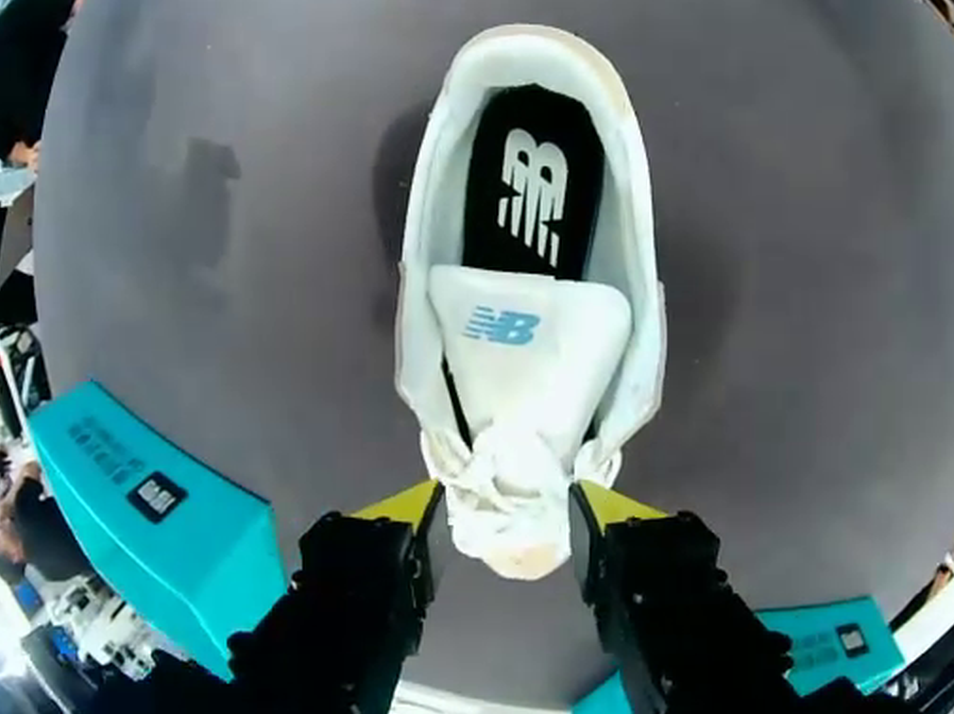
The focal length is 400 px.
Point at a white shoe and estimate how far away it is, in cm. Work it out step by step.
Location: (533, 303)
Edges: (401, 302), (662, 302)
Span in the image = 662 - 401 = 261 px
Real span ≈ 9.1 cm
Distance from the camera = focal length · real span / span in the image = 400 · 9.1 / 261 = 13.9 cm
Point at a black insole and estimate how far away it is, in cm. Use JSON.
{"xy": [537, 165], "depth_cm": 16.3}
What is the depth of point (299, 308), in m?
0.24
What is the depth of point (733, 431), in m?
0.23
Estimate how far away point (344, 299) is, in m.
0.24
